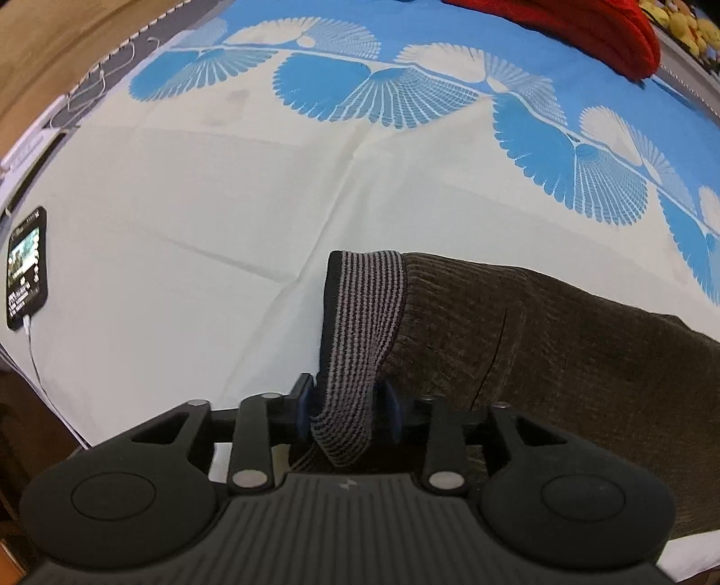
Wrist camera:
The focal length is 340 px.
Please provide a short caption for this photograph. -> Gripper holding a dark garment's ribbed edge
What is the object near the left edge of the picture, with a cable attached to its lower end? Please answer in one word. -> Phone
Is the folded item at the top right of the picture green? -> No, it is red.
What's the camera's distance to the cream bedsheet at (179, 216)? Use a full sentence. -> The distance between the lens and the cream bedsheet at (179, 216) is 11.3 inches.
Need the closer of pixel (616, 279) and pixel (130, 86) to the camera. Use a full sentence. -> Of pixel (616, 279) and pixel (130, 86), the one in front from the camera's view is pixel (616, 279).
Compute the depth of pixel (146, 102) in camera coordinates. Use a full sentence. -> Along the camera's viewing axis, pixel (146, 102) is 14.3 inches out.
